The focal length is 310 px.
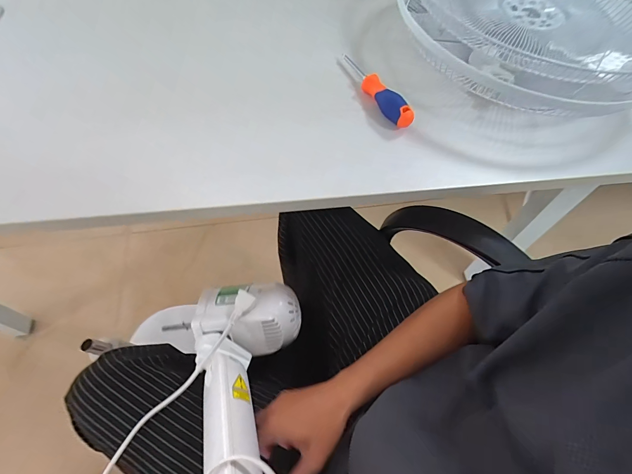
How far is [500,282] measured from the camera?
360mm

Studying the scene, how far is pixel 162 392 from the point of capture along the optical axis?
0.424m

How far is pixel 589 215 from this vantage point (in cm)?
124.2

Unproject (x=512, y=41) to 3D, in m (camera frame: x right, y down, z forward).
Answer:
(0.339, -0.337, 0.530)

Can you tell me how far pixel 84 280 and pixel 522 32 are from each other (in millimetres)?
1359

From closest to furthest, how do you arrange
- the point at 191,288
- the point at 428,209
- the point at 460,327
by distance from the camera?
the point at 460,327 → the point at 428,209 → the point at 191,288

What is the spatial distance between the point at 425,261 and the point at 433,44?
88.9 cm

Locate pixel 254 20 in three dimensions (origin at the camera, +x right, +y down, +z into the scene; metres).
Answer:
(-0.186, -0.656, 0.931)

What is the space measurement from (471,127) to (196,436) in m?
0.589

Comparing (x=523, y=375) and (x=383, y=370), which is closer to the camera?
(x=523, y=375)

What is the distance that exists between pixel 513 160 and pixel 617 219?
1.186 m

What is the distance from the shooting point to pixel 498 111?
49.8 centimetres

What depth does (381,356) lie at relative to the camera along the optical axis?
383 millimetres

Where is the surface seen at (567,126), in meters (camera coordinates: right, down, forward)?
(0.387, -0.170, 0.471)

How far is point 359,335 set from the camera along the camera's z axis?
1.532 ft

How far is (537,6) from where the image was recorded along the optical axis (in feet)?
1.775

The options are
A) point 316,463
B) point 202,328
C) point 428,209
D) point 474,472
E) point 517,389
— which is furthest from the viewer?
point 428,209

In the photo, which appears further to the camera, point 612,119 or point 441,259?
point 441,259

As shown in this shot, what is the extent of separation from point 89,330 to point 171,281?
0.304 meters

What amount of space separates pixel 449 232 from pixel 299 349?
0.425 metres

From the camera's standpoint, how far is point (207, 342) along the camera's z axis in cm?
43.7

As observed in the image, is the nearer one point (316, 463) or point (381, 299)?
point (316, 463)

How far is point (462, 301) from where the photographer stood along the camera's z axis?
386 millimetres
